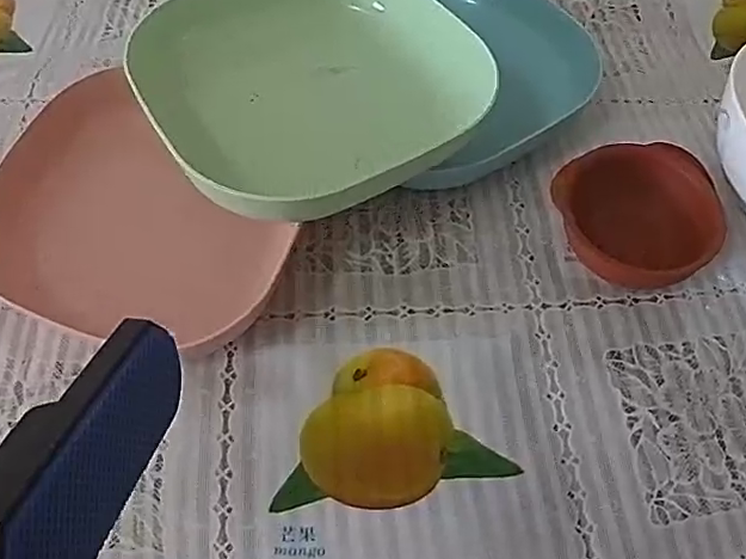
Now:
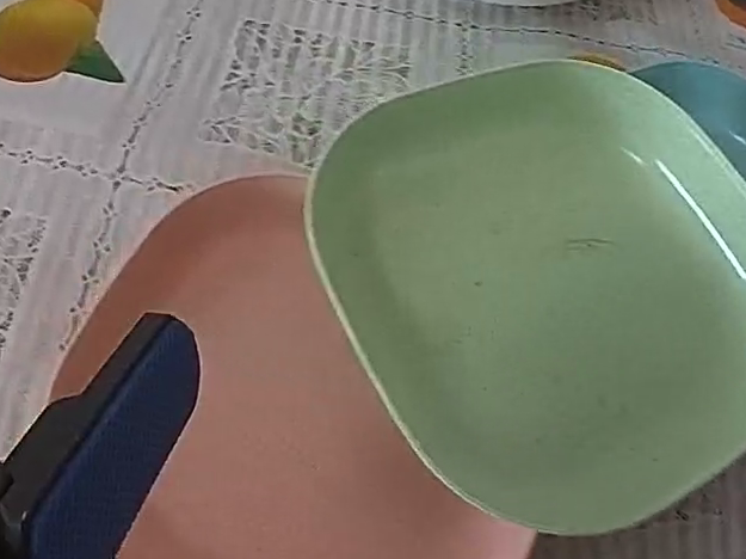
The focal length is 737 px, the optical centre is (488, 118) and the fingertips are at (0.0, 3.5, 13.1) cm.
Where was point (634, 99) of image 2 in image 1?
out of view
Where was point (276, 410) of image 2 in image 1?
[131, 212]
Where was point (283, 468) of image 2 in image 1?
[135, 245]
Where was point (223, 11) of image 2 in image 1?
out of view
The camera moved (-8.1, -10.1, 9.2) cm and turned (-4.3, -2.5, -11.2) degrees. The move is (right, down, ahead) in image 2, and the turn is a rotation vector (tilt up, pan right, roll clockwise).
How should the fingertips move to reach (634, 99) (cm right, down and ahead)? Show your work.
Same point in image 1: out of view, so can't triangulate
Depth: about 25.6 cm
Right of the camera = (x - centre x) * depth / focal length = (634 - 488) * 25.6 / 737 = 5.1 cm
Down from the camera = (y - centre y) * depth / focal length = (99 - 118) * 25.6 / 737 = -0.7 cm
Offset = (right, down, depth) - fingertips = (5.1, -0.7, 25.6) - (0.0, 3.5, 13.1) = (5.1, -4.2, 12.5) cm
Would the fingertips close on that exact spot? no
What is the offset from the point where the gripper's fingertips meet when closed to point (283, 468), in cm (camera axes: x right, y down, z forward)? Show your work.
Same point in image 1: (135, 245)
Lens distortion: too large to triangulate
Depth: about 19.4 cm
Right of the camera: about -6.1 cm
Down from the camera: about 10.3 cm
Offset = (right, down, depth) - fingertips = (-6.1, 10.3, 19.4) - (0.0, 3.5, 13.1) = (-6.1, 6.8, 6.3) cm
Would the fingertips close on that exact spot? no
